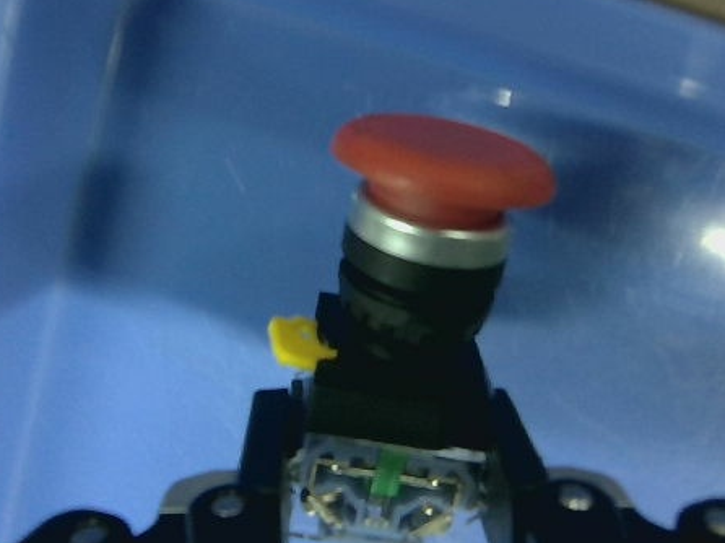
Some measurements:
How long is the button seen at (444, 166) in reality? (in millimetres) 39 mm
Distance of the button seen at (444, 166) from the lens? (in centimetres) 13 cm
